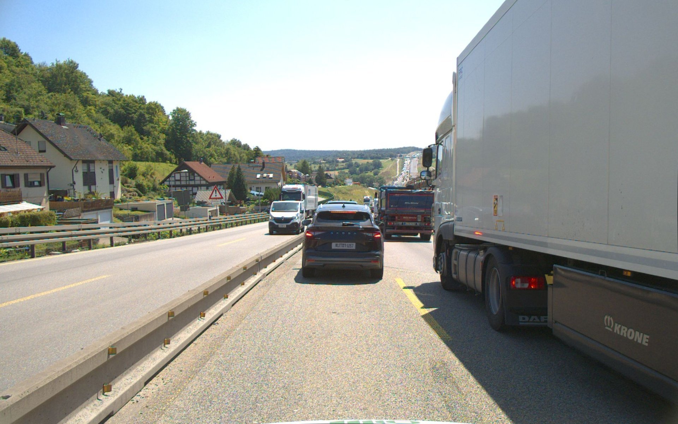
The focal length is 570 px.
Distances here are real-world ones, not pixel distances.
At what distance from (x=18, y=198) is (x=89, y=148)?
28768mm

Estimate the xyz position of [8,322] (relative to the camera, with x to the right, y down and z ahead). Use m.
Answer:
(-4.47, 1.44, 7.59)

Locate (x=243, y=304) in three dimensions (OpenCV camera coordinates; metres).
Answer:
(-1.63, 1.46, 9.19)

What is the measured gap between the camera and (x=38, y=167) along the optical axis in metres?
54.9

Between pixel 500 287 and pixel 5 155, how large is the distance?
56.1 meters

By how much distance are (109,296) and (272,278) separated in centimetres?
369

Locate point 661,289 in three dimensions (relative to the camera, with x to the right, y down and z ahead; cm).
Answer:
(210, 51, 377)

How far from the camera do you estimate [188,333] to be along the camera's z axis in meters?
6.40

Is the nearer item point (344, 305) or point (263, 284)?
point (344, 305)

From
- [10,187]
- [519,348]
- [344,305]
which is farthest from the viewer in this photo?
[10,187]

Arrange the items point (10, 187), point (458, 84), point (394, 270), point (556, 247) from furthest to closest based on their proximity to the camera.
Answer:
point (10, 187) > point (394, 270) > point (458, 84) > point (556, 247)

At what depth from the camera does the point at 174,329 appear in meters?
6.03

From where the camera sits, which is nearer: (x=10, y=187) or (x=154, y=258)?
(x=154, y=258)

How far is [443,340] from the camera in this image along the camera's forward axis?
6.66 metres

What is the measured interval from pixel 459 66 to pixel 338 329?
16.6ft

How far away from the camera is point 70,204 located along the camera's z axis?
61.1m

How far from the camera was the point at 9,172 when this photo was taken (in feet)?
169

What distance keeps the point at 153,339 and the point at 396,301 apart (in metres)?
5.06

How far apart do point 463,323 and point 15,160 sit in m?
55.6

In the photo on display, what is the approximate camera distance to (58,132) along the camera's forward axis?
74.6 m

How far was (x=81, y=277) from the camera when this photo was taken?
12.5 meters

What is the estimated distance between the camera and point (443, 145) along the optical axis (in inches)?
472

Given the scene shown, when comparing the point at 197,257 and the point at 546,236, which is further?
the point at 197,257
